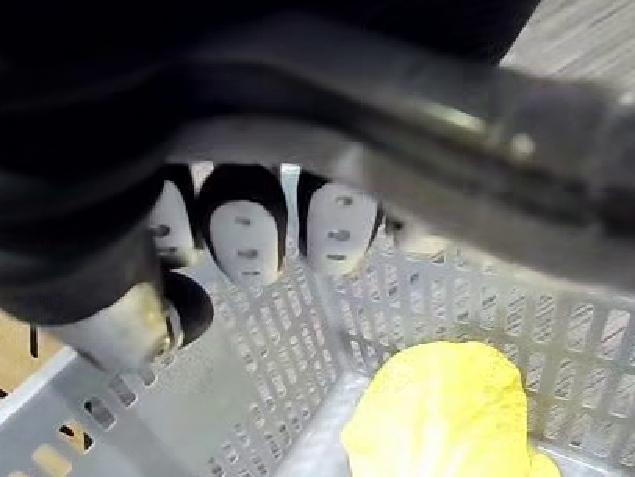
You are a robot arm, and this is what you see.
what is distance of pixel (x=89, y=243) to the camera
6.8 centimeters

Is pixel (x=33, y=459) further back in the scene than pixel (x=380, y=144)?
yes

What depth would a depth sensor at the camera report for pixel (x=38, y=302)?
7.1 centimeters

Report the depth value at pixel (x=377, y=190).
6.8 centimeters

